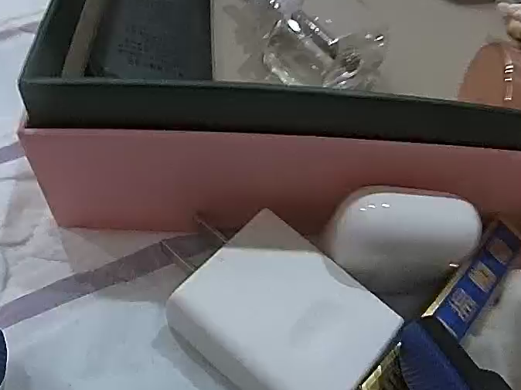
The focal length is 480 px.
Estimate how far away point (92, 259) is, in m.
0.137
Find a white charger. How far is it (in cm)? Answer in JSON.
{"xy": [280, 326], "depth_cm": 11.0}
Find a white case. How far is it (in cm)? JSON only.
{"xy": [404, 229], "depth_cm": 10.9}
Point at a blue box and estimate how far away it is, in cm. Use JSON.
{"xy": [478, 283], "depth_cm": 12.0}
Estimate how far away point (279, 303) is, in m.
0.113
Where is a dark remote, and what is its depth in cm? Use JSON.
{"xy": [157, 1], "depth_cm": 18.0}
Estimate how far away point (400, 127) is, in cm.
10.6
